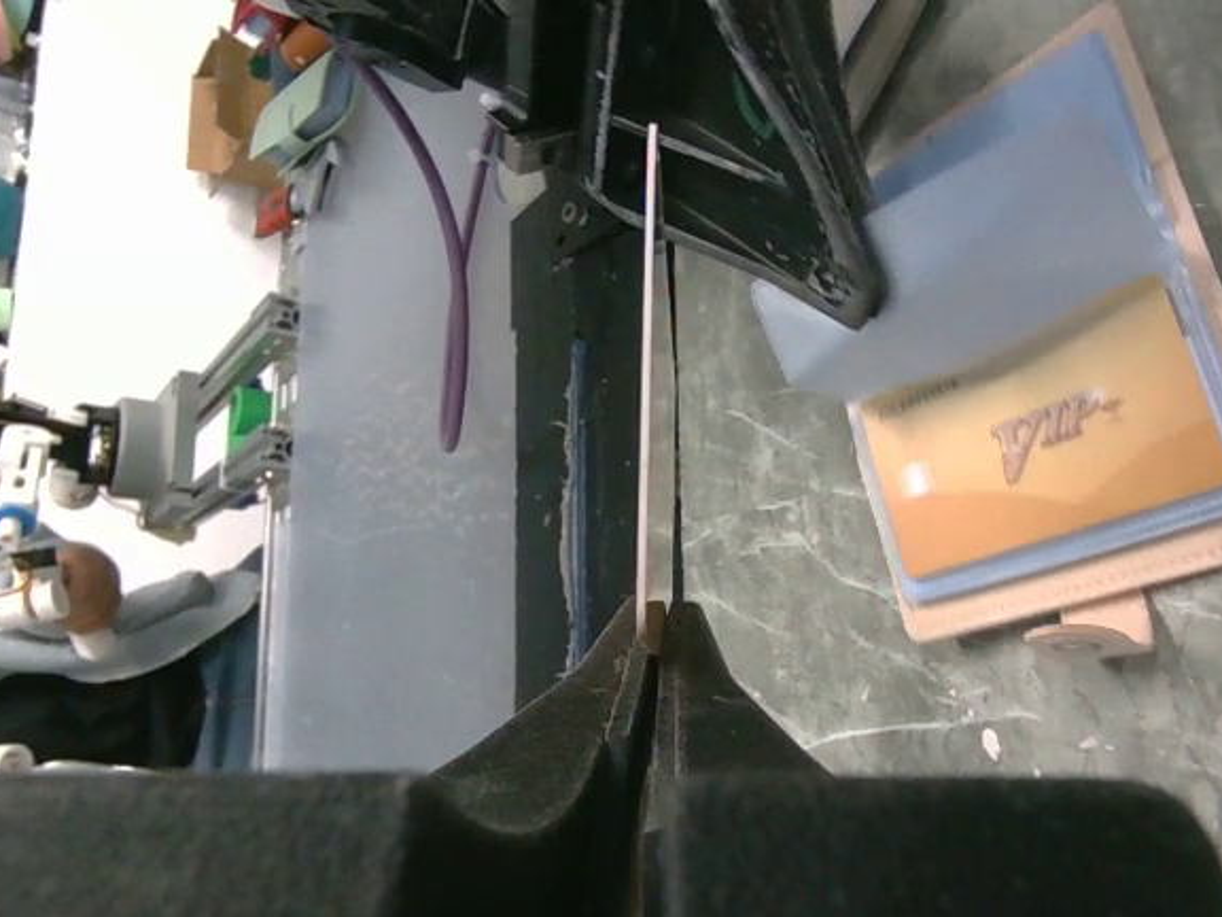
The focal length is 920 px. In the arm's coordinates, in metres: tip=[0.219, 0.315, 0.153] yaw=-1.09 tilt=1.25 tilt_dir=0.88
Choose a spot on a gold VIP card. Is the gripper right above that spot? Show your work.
Gold VIP card: pixel (1040, 446)
Going straight down, the gripper lands at: (1089, 645)
Gap right in the picture ≈ -0.005 m
Gap up in the picture ≈ 0.052 m
Picture right, in the arm's axes = (cos(yaw), sin(yaw)) = (cos(-1.09), sin(-1.09)) = (0.462, -0.887)
Picture up, in the arm's axes = (-sin(yaw), cos(yaw)) = (0.887, 0.462)
Move = gap right × picture right + gap up × picture up = -0.005 × (0.462, -0.887) + 0.052 × (0.887, 0.462) = (0.044, 0.028) m
New position = tip + move = (0.219, 0.315) + (0.044, 0.028) = (0.263, 0.343) m
Length of the move = √(0.044² + 0.028²) = 0.052 m
Lined up (within 0.02 m)? 0.052 ≥ 0.02, so no
